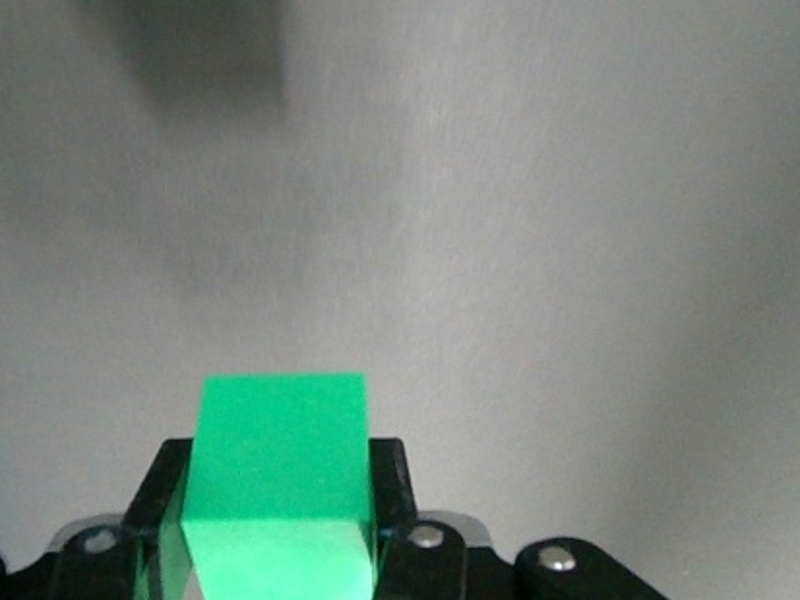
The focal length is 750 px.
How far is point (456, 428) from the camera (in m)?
0.305
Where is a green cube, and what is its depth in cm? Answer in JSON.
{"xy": [279, 484], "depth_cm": 13.9}
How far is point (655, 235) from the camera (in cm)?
23.8
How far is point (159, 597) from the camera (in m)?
0.128
